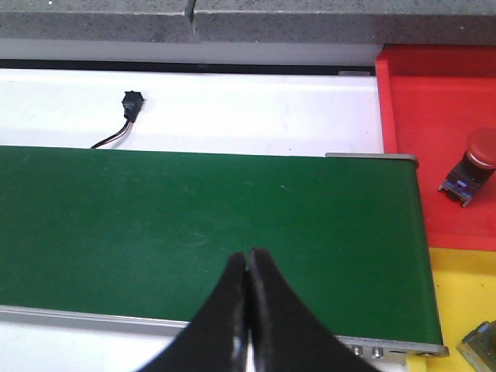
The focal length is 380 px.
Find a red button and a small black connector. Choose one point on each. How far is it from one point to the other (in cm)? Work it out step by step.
Red button: pixel (481, 143), depth ≈ 32.4 cm
Small black connector: pixel (133, 100), depth ≈ 46.8 cm
Offset across the image ≈ 34.1 cm
Depth offset = 46.8 - 32.4 = 14.4 cm
Distance = √(offset across the image² + depth offset²) = √(34.1² + 14.4²) = 37.0 cm
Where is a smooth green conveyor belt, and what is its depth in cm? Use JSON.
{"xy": [111, 232], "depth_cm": 31.7}
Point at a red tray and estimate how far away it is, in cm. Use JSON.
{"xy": [436, 89], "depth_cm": 45.5}
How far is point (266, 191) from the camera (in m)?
0.324
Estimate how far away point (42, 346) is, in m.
0.338
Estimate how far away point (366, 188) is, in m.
0.318
